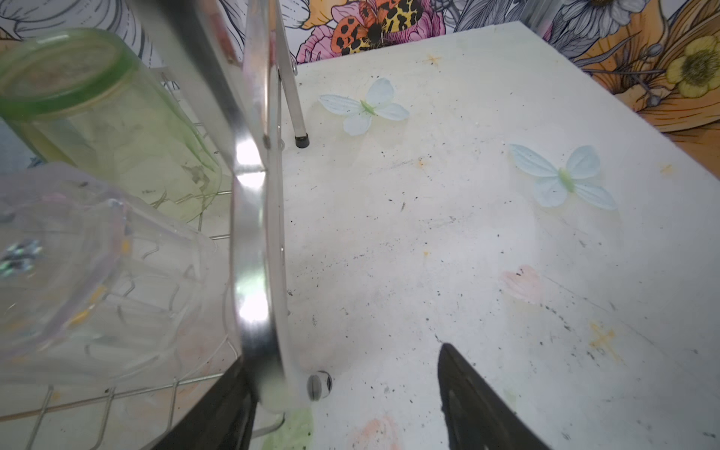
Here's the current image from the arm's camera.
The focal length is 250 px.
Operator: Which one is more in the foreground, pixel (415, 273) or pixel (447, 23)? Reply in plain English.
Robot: Going with pixel (415, 273).
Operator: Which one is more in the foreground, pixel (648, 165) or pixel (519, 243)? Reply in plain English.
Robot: Going with pixel (519, 243).
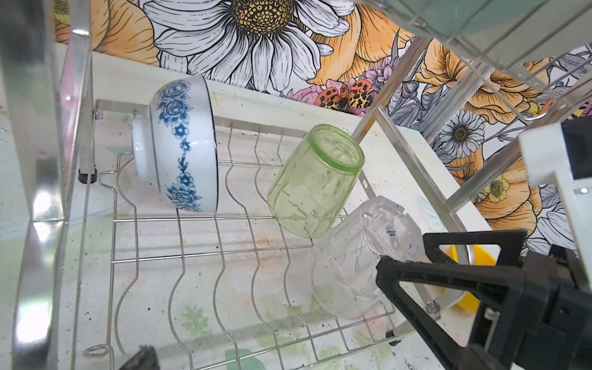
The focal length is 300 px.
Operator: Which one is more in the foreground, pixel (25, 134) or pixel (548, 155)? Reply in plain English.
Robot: Going with pixel (25, 134).
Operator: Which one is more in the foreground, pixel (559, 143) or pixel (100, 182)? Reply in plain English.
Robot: Going with pixel (559, 143).
